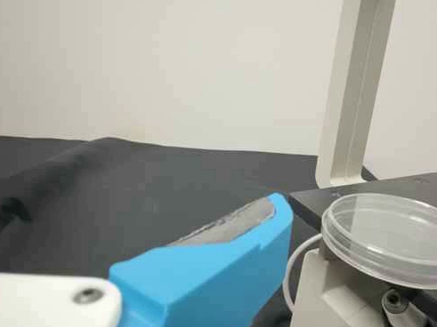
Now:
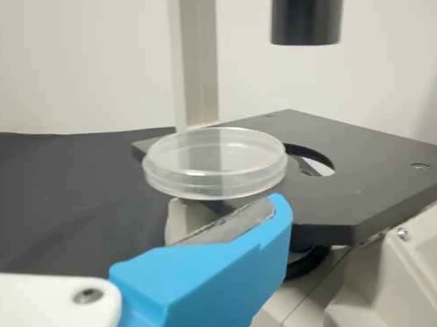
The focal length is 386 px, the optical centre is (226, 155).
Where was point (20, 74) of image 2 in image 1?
[136, 85]
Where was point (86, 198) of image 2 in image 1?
[190, 216]
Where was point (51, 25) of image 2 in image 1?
[171, 44]
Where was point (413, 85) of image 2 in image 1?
out of view
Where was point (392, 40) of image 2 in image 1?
out of view
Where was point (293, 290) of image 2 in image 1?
out of view
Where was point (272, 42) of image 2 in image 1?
out of view
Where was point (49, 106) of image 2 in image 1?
[156, 117]
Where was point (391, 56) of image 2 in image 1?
out of view
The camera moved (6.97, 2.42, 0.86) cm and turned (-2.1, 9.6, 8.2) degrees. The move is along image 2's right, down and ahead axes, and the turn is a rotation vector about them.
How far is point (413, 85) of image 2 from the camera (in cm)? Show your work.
In image 1: out of view, so can't triangulate
Estimated depth ≈ 39.9 cm
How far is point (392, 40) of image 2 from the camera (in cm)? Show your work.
In image 1: out of view, so can't triangulate
Estimated depth ≈ 40.8 cm
